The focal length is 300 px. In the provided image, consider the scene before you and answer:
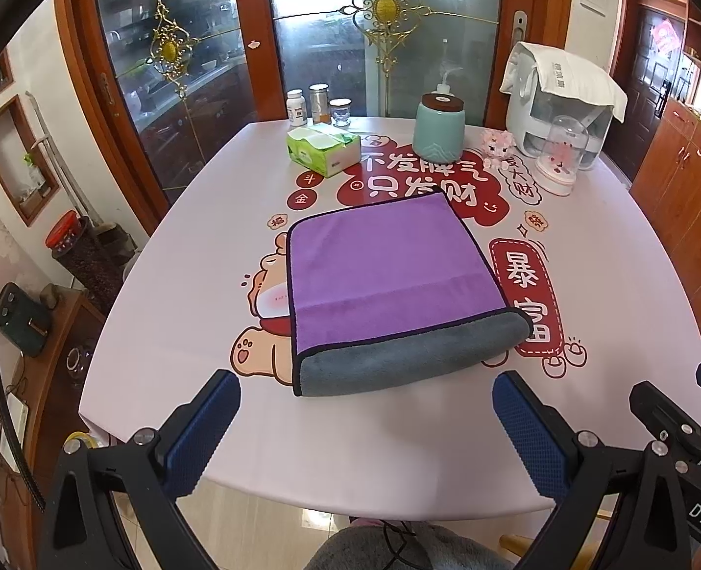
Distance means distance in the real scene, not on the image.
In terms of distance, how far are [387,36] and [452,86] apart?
24.1cm

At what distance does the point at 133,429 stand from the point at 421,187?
2.075ft

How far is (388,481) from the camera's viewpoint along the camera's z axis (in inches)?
10.50

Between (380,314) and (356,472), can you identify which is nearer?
(356,472)

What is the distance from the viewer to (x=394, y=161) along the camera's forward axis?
23.93 inches

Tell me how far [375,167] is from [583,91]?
533mm

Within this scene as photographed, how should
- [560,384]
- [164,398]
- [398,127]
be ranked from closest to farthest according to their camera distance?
[560,384] → [164,398] → [398,127]

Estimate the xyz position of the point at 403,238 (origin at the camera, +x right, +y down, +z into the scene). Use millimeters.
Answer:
(82, -72, 459)

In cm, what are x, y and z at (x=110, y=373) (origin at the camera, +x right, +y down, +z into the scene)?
(-38.1, 13.7, 35.0)

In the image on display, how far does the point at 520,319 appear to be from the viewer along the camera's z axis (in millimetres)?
332

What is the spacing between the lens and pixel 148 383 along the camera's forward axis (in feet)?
1.12

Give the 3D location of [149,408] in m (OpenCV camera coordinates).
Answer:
(-0.278, 0.166, 0.321)

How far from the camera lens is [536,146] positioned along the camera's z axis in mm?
595

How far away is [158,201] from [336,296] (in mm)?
1243

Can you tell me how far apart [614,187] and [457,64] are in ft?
1.83

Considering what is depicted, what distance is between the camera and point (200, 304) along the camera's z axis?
1.367 feet

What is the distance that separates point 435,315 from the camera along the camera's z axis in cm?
37.6

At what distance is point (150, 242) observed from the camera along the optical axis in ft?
1.69

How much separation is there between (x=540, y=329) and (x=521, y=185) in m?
0.36

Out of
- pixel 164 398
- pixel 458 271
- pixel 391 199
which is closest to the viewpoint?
pixel 164 398

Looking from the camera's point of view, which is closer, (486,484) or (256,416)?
(486,484)

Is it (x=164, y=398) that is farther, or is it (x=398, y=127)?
(x=398, y=127)

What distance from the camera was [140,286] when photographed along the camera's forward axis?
17.63 inches
